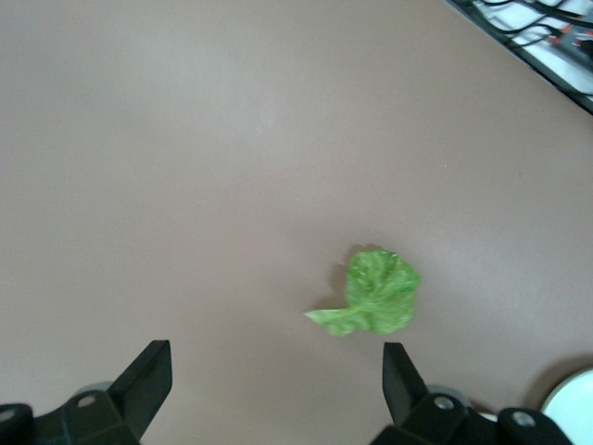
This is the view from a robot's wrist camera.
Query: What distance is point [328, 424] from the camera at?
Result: 22.4 inches
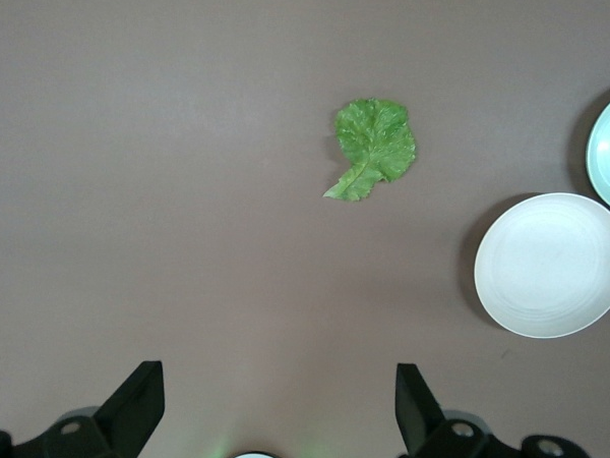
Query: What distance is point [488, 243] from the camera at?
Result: 23.5 inches
